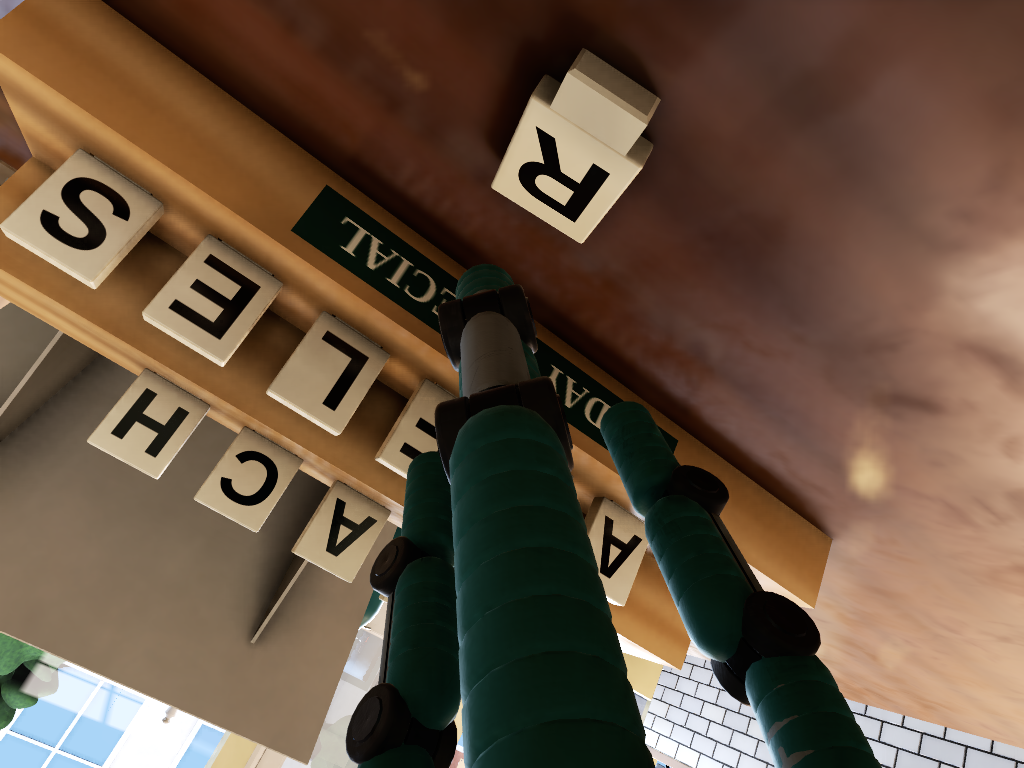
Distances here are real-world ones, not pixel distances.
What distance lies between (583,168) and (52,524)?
0.521m

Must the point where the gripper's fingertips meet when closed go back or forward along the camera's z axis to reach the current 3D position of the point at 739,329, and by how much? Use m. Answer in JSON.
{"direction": "forward", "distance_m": 0.055}

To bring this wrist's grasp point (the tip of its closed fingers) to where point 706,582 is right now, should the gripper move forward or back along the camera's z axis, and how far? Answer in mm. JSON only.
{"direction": "back", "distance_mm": 46}

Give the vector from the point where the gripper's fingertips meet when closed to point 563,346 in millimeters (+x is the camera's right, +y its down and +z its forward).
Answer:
(22, -28, 119)

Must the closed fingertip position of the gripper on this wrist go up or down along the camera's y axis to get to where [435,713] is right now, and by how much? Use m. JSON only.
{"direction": "down", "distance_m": 0.054}

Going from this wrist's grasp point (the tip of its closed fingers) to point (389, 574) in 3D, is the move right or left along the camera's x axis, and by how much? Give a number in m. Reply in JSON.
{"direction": "left", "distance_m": 0.032}

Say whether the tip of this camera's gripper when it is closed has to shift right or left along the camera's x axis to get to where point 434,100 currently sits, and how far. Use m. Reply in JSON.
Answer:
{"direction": "left", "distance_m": 0.027}

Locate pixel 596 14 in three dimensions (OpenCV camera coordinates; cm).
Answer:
(2.0, -8.9, 15.3)

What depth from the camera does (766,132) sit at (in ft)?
0.523

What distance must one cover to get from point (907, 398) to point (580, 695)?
216mm

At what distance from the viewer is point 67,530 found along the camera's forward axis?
0.499m

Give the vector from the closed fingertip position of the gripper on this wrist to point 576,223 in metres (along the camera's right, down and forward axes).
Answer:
(0.019, -0.063, 0.030)

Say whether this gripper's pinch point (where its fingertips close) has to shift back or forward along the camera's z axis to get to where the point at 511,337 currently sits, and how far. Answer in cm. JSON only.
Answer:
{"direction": "back", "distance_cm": 6.0}

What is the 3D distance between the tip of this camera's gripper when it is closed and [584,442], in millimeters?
120

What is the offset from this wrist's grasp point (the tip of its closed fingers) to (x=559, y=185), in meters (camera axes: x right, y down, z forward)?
(0.012, -0.071, 0.018)

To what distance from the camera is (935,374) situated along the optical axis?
205mm

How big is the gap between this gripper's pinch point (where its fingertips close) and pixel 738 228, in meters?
0.088

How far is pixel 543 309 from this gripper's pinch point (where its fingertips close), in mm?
113

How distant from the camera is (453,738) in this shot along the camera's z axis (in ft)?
0.421

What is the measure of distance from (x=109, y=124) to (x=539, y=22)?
16.5 centimetres
